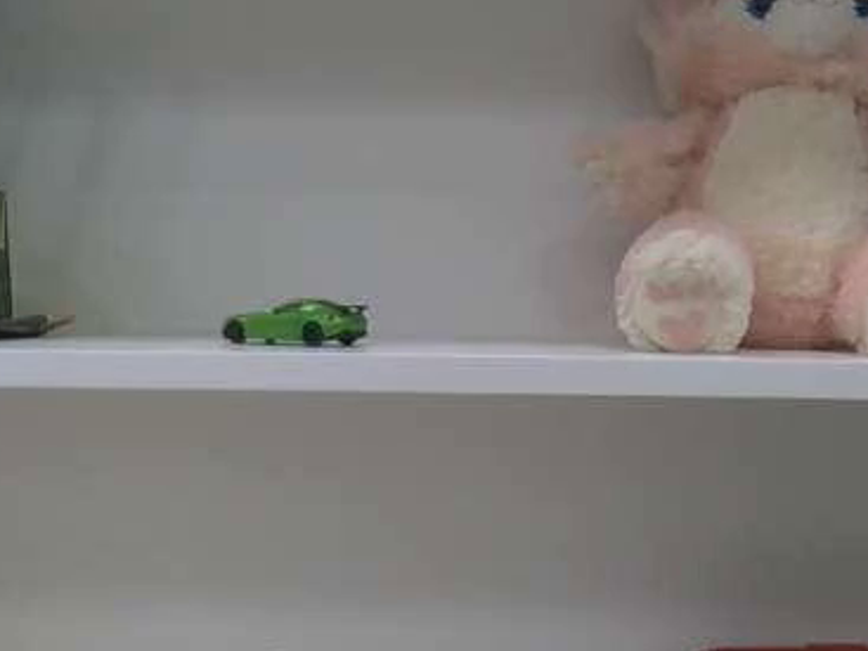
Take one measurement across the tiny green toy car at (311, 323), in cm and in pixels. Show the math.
True size ~ 8.1 cm
Edge pixels: (223, 323), (367, 323)
Apparent size = 367 - 223 = 144 px
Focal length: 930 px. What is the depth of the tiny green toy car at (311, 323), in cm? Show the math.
Depth = focal length * true size / apparent size = 930 * 8.1 / 144 = 52.3 cm
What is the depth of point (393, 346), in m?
0.52
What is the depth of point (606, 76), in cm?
63.6
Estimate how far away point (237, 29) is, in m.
0.63
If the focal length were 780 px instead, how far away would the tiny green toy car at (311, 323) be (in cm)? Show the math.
Depth = focal length * true size / apparent size = 780 * 8.1 / 144 = 43.9 cm
